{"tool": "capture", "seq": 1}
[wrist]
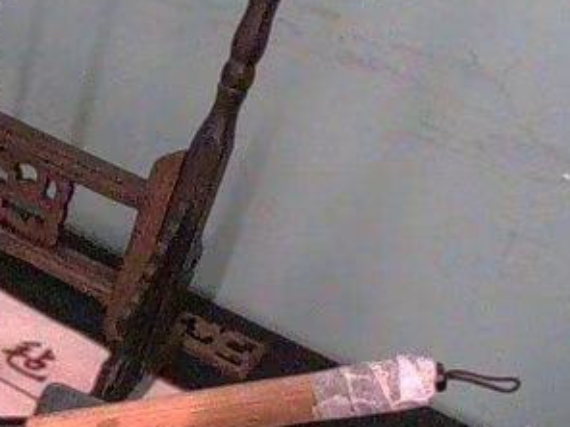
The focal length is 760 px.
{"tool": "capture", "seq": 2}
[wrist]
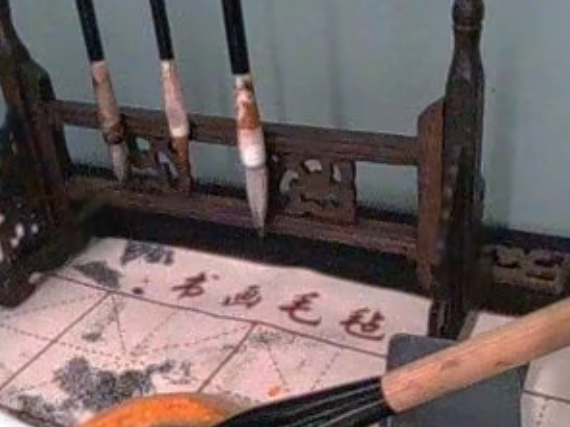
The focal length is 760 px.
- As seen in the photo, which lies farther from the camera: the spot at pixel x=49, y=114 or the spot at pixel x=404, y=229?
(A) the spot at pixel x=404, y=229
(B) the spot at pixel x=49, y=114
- (B)
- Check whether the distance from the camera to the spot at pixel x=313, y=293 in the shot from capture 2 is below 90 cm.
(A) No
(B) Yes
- (B)
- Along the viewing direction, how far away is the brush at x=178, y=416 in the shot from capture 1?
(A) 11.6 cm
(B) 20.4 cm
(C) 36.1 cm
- (B)
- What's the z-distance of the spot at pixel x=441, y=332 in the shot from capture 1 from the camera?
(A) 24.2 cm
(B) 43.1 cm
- (B)
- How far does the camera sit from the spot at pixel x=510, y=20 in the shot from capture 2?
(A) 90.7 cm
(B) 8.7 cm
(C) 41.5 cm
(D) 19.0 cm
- (C)
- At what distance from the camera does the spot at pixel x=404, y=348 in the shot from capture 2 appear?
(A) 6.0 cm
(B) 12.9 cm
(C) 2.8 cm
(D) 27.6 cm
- (D)
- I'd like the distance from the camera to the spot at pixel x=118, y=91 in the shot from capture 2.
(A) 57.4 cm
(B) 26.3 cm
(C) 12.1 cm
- (A)
